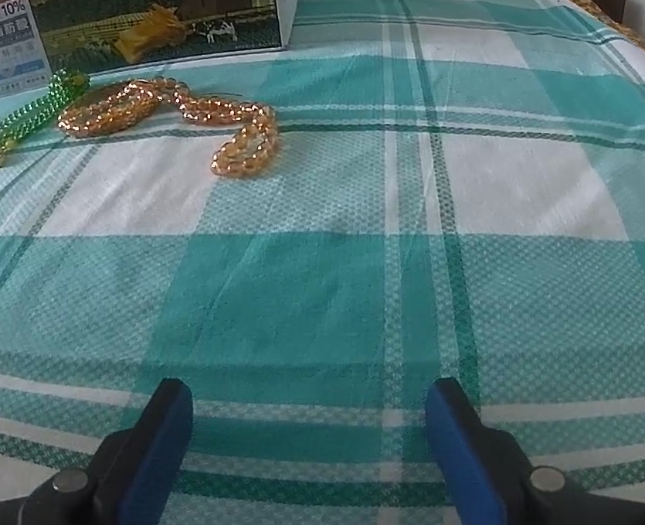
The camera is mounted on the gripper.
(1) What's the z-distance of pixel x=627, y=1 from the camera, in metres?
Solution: Approximately 2.028 m.
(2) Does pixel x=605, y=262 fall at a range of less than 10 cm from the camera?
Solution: No.
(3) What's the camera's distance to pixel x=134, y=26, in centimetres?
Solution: Approximately 29.2 cm.
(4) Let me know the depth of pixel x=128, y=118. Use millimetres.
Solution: Approximately 246 mm.
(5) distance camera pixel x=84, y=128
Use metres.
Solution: Approximately 0.235 m.
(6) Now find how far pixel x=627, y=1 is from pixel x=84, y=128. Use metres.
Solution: Approximately 2.989 m.
